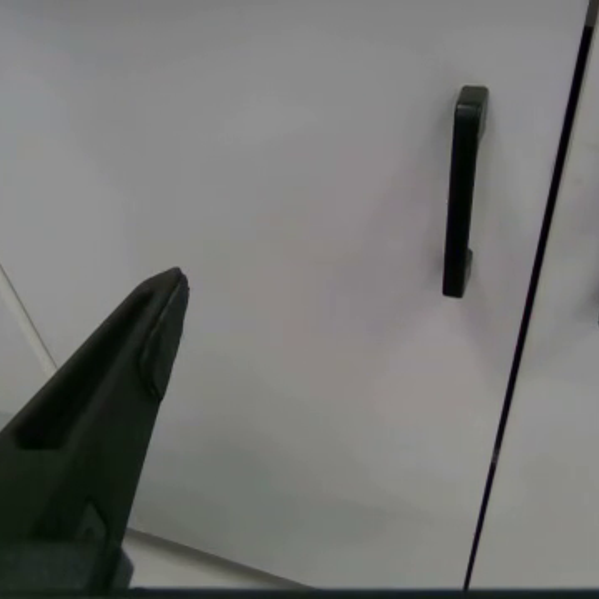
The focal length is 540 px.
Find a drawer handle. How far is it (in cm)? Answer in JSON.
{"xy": [471, 105], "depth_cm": 21.4}
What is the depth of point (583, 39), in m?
0.21
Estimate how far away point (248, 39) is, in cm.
24.3
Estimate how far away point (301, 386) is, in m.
0.40
